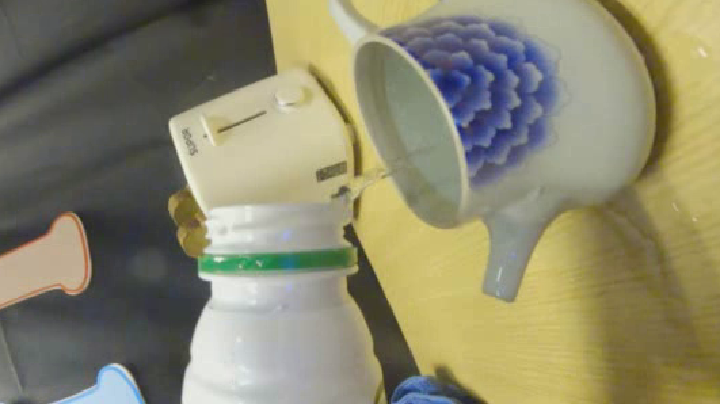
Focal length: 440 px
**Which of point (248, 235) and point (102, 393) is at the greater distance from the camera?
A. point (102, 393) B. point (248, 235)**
A

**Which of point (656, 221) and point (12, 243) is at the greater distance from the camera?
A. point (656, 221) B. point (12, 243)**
B

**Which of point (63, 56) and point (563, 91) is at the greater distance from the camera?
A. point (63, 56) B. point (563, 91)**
A

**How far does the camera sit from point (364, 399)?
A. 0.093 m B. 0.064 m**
A

